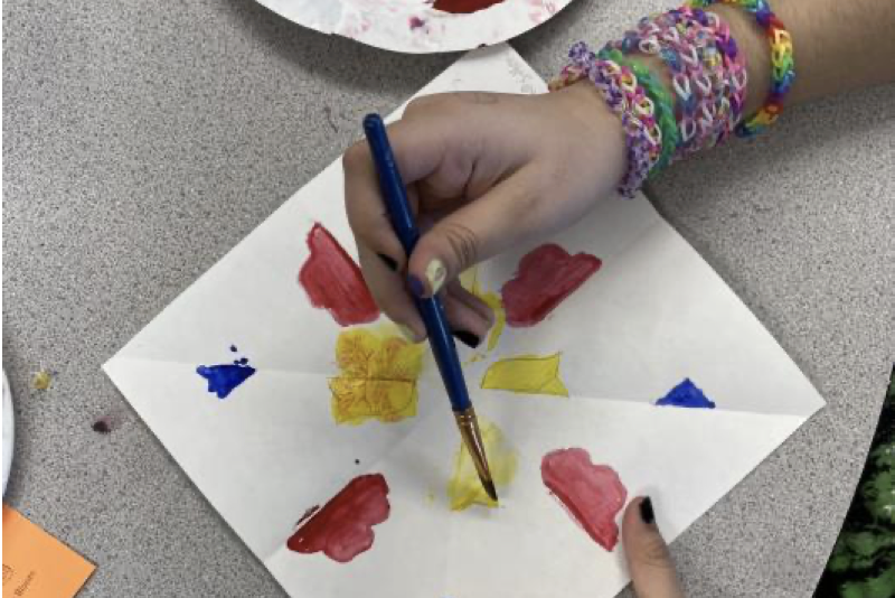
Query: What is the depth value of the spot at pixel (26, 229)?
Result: Approx. 0.530 m
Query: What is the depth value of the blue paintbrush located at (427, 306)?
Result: Approx. 0.467 m
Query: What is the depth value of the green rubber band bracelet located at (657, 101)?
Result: Approx. 0.501 m
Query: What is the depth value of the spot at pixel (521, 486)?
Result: Approx. 0.510 m
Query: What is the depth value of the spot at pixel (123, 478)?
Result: Approx. 0.517 m
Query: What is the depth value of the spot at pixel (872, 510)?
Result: Approx. 0.601 m
